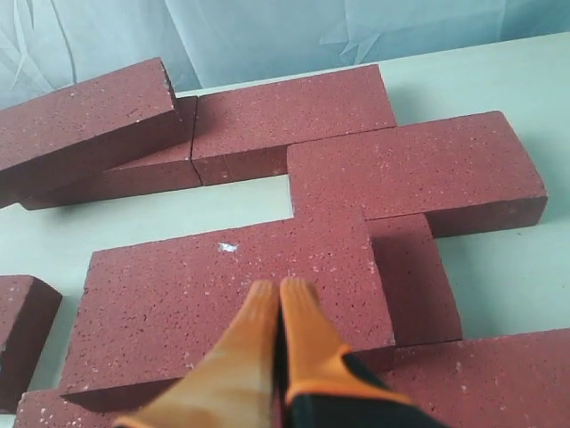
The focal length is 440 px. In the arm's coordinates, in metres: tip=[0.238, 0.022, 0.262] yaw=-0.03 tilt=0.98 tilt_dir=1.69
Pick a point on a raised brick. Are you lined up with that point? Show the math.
Raised brick: at (222, 294)
Where the gripper would land if lowered vertically: below the picture
Offset right in the picture: about -0.086 m
Offset up in the picture: about 0.086 m
Picture right, in the arm's axes = (cos(yaw), sin(yaw)) = (cos(-0.03), sin(-0.03)) = (1.000, -0.030)
Picture up, in the arm's axes = (-sin(yaw), cos(yaw)) = (0.030, 1.000)
Move = offset right * picture right + offset up * picture up = -0.086 * (1.000, -0.030) + 0.086 * (0.030, 1.000) = (-0.083, 0.089) m
Goal = tip + move = (0.238, 0.022) + (-0.083, 0.089) = (0.155, 0.111) m
Distance to move = sqrt((-0.083)^2 + 0.089^2) = 0.122 m
Lined up (within 0.02 m)? 0.122 >= 0.02, so no
